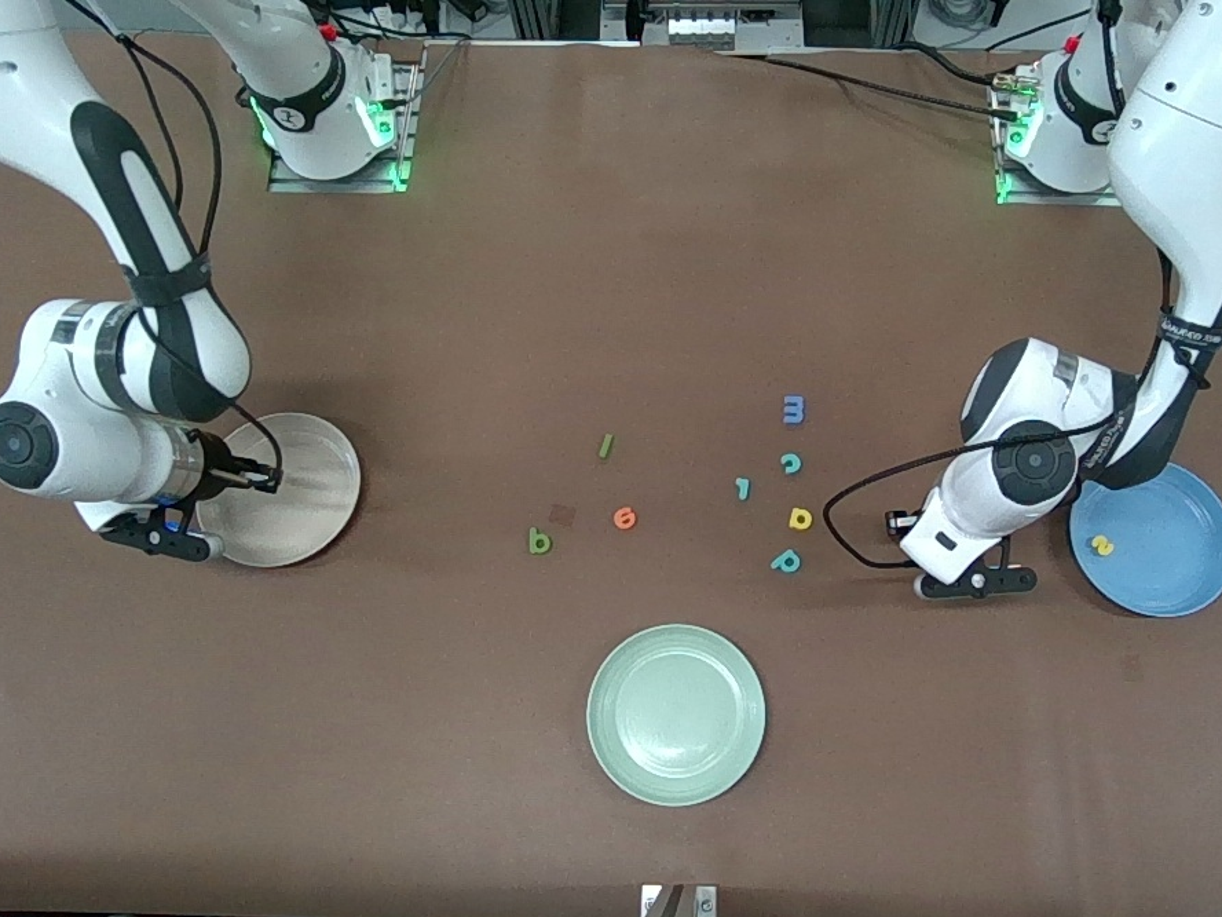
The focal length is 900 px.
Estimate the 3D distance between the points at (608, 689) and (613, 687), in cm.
0.5
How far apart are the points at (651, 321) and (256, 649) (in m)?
0.63
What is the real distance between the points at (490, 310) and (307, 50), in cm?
37.6
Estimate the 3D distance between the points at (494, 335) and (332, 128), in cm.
35.6
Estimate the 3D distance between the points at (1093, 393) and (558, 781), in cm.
68.3
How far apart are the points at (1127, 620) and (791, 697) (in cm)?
41.1
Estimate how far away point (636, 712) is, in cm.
102.6
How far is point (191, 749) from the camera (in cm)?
101.6
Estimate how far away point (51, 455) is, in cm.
72.2
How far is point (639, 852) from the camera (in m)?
0.98
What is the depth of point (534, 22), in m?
2.15
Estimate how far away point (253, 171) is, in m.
1.27
